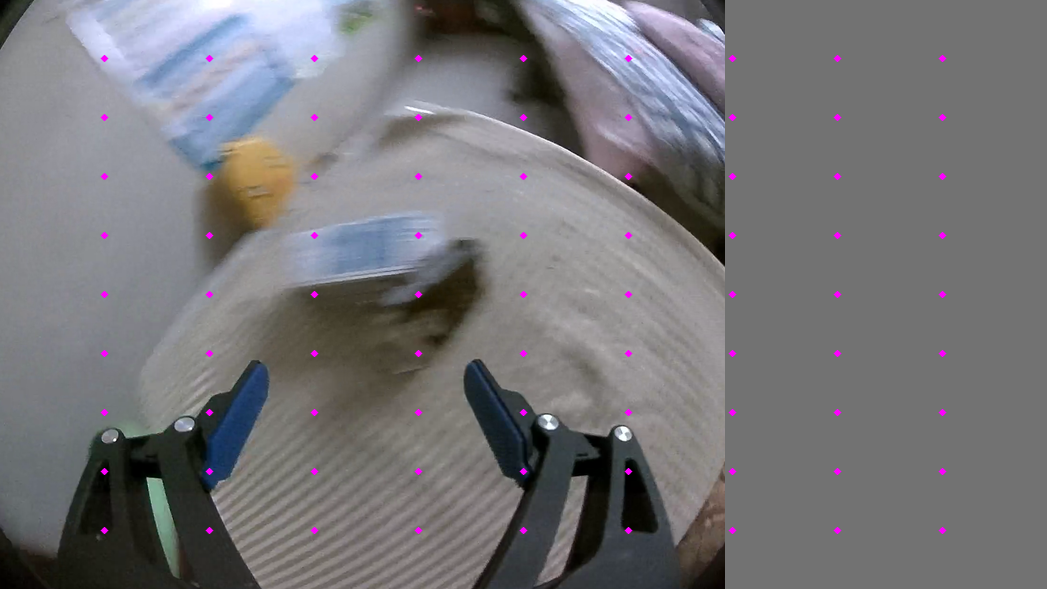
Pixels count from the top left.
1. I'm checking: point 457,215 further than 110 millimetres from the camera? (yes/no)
Yes
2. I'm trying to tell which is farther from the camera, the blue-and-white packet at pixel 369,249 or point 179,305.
Point 179,305
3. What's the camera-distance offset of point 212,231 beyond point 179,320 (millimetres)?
312 millimetres
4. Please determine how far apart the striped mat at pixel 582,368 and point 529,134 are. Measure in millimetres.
234 millimetres
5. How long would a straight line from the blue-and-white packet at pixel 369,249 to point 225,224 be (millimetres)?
561 millimetres
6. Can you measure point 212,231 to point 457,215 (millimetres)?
567 millimetres
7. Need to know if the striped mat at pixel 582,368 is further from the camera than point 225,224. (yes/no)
No
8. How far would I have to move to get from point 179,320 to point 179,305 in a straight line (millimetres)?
330 millimetres
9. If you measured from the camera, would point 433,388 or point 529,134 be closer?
Point 433,388
